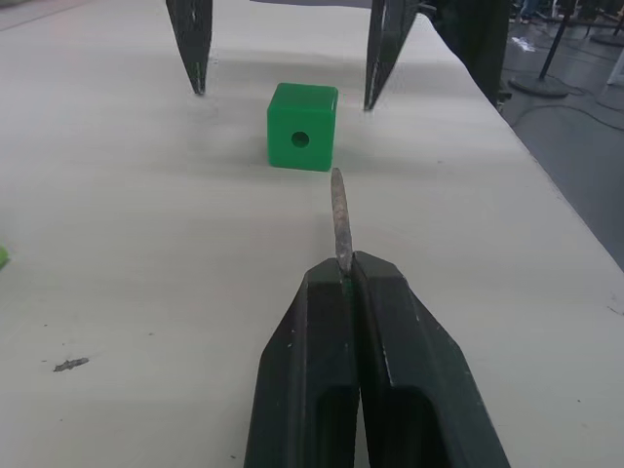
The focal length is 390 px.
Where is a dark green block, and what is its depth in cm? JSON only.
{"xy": [302, 126], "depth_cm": 16.0}
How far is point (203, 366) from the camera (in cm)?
9.5
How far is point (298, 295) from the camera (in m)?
0.078
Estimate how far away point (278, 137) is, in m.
0.165
